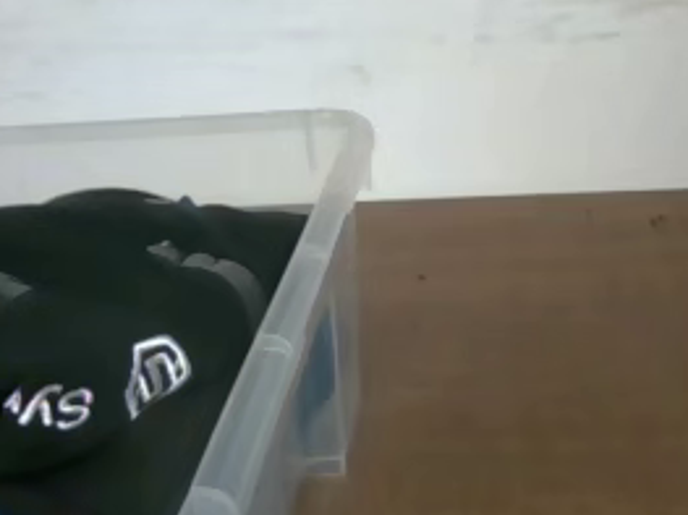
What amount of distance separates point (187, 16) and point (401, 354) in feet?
0.956

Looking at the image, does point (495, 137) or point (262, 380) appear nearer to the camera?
point (262, 380)

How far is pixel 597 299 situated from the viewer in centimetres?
46.8

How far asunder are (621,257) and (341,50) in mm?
234

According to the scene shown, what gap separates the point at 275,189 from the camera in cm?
39.1

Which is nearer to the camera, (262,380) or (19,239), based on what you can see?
(262,380)

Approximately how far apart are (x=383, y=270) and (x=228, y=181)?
0.524 feet

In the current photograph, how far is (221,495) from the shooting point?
7.32 inches

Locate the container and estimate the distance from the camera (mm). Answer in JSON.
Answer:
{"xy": [236, 466], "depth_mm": 196}

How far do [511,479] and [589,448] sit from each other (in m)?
0.040

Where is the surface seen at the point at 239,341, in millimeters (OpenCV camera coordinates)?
(-31, 25, 261)

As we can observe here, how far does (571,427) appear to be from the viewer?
1.226ft

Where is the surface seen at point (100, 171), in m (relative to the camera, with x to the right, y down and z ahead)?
(-0.110, -0.039, 0.401)

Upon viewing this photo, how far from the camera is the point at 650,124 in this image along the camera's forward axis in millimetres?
568

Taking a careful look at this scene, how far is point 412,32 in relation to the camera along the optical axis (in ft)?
1.863

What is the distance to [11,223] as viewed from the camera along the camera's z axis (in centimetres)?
29.8

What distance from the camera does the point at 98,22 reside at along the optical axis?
60.3cm

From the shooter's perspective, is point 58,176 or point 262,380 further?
point 58,176
